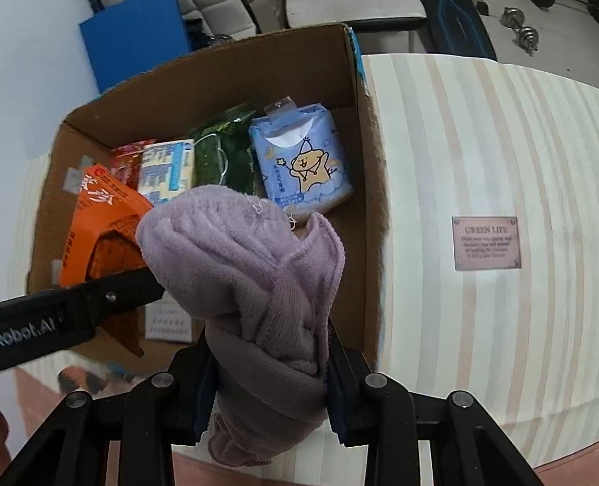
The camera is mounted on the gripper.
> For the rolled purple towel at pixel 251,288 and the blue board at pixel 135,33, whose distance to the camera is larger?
blue board
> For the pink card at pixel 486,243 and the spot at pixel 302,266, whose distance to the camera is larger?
pink card at pixel 486,243
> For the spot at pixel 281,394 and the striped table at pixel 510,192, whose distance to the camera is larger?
striped table at pixel 510,192
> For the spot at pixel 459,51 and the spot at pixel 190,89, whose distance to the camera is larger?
spot at pixel 459,51
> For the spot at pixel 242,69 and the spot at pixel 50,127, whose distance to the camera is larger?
spot at pixel 50,127
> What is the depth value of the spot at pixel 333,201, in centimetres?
22.0
